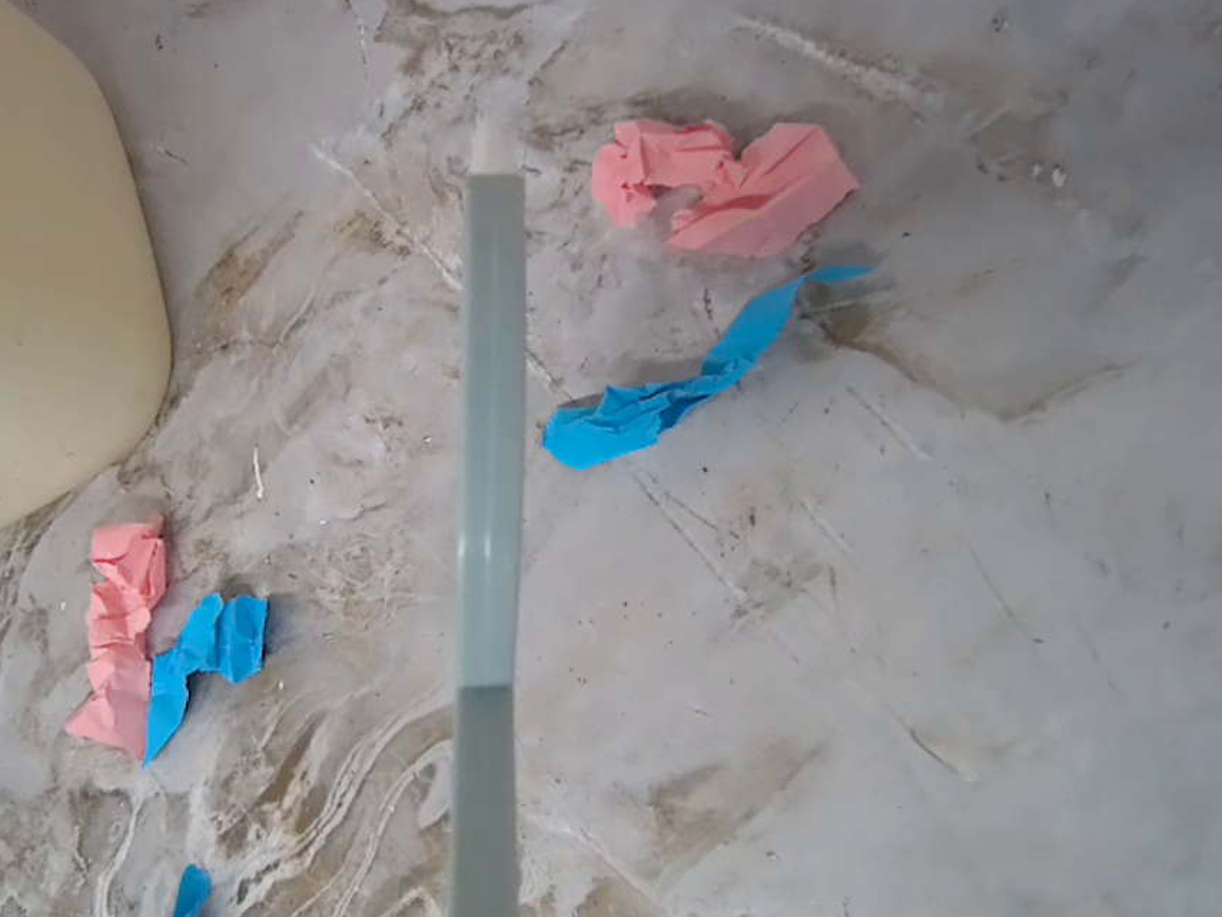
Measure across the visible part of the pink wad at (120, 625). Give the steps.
Real size ≈ 8.2 cm
Edge pixels: (105, 742), (133, 524)
Size in pixels = sqrt((133 - 105)^2 + (742 - 524)^2) = 220 px
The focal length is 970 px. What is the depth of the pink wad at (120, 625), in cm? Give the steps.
Distance = focal length * real size / size in pixels = 970 * 8.2 / 220 = 36.2 cm
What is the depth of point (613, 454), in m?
0.31
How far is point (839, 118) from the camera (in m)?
0.29
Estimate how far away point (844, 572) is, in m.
0.28
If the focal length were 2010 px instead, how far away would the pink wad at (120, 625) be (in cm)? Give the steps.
Distance = focal length * real size / size in pixels = 2010 * 8.2 / 220 = 74.9 cm
